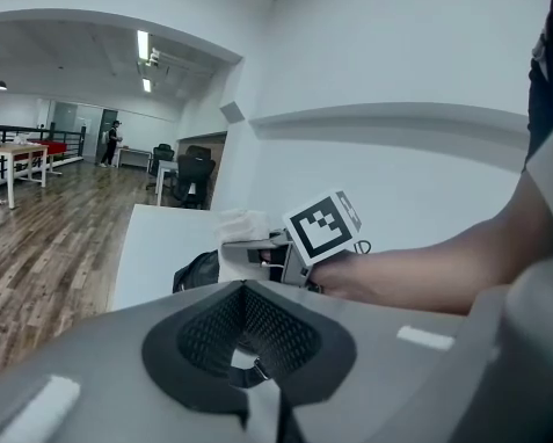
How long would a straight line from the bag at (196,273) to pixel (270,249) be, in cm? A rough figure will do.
23 cm.

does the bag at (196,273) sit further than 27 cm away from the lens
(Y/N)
Y.

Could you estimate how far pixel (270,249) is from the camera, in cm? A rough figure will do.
24 cm.

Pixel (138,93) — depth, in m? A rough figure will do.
3.36 m.

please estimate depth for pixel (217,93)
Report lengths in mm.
2423 mm.

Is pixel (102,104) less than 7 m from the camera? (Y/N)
Y.

